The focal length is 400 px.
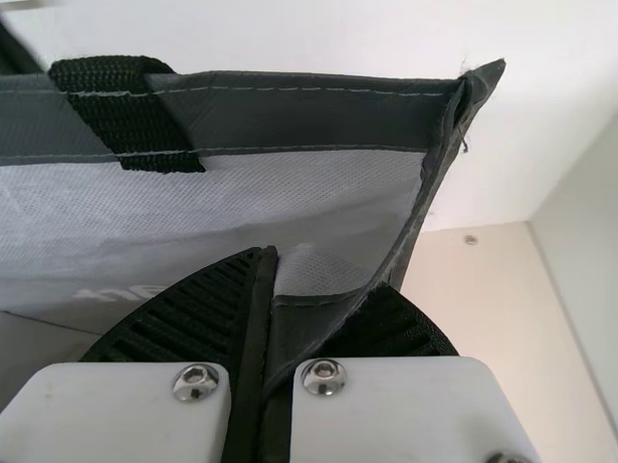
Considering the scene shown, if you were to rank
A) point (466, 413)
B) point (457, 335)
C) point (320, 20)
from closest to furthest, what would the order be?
point (466, 413)
point (320, 20)
point (457, 335)

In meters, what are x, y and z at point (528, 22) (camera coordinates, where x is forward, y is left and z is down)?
(0.286, -0.161, -0.154)

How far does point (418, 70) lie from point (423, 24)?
0.04 m

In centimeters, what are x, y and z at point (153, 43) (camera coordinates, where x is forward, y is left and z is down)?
(27.8, 11.1, -13.3)

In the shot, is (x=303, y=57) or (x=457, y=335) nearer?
(x=303, y=57)

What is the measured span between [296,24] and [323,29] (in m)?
0.02

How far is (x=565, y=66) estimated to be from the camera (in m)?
0.32

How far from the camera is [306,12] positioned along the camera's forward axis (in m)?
0.27

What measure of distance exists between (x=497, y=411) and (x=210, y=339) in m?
0.05

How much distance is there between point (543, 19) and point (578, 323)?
0.35 metres

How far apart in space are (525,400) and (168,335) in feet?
1.54

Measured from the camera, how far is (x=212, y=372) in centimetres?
6.7

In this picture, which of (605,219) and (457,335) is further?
(457,335)

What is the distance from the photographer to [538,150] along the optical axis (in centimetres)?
41.5

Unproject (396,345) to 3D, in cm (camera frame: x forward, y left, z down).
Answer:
(8.0, -1.8, 2.3)

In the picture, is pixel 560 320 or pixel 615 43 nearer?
pixel 615 43

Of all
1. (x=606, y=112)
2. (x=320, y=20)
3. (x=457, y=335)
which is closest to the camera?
(x=320, y=20)

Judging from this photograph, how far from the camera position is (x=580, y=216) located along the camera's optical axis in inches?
17.20

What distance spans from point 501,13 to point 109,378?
12.90 inches

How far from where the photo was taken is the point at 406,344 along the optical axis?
8.0cm

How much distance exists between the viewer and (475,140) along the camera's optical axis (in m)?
0.39

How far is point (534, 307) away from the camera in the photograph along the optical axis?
482 mm

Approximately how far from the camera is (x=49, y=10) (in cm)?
25.3
